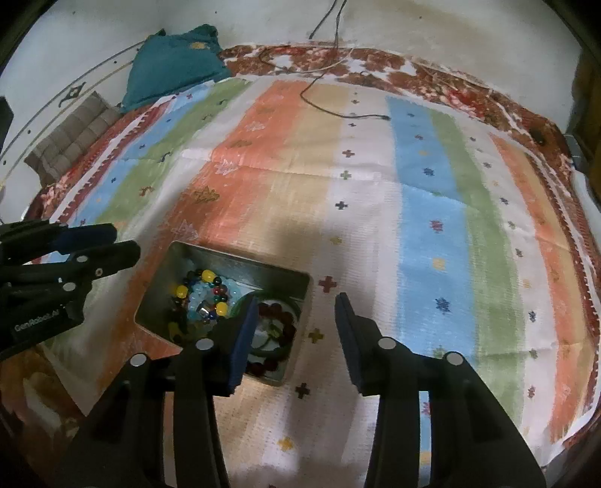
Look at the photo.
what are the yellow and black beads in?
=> a rectangular metal tray
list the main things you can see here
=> striped cloth, metal tray, beaded jewelry, teal cushion, grey cushion, black cable, black grippers
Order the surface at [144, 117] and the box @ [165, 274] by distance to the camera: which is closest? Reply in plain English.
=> The box @ [165, 274], by the look of it.
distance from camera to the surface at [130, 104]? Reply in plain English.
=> 52.4 centimeters from the camera.
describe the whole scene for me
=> A striped, patterned cloth is spread over a reddish floral fabric, with a metal tray of beaded jewelry sitting on it. A teal cushion and a grey cushion are at the back left, and a dark cable trails onto the cloth from the back. Black gripper parts reach in from the left and bottom edges.
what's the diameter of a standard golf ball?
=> A standard golf ball is about 43 mm in diameter.
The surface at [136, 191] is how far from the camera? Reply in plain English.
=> 33.0 centimeters, roughly.
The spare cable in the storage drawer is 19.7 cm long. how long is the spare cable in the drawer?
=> The spare cable is 19.7 cm long.
